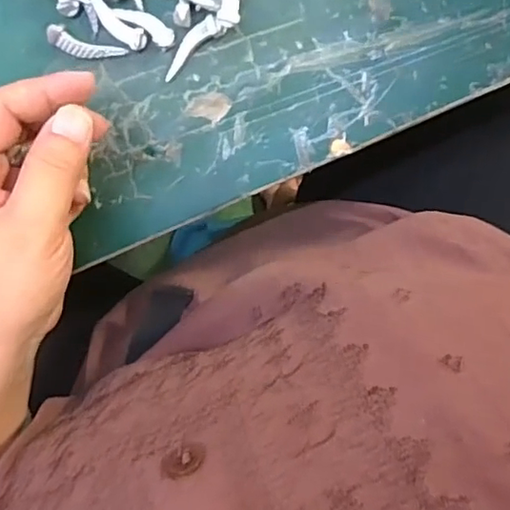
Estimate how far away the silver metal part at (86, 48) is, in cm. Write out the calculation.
Opposite edges: (47, 28), (125, 55)
Physical size ≈ 4.1 cm
Apparent size = sqrt((125 - 47)^2 + (55 - 28)^2) = 83 px
Focal length ≈ 570 px
Distance from the camera = focal length * physical size / apparent size = 570 * 4.1 / 83 = 28.2 cm
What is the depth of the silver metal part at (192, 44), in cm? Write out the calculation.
Opposite edges: (165, 79), (227, 22)
Physical size ≈ 4.1 cm
Apparent size = sqrt((227 - 165)^2 + (79 - 22)^2) = 84 px
Distance from the camera = focal length * physical size / apparent size = 570 * 4.1 / 84 = 27.8 cm
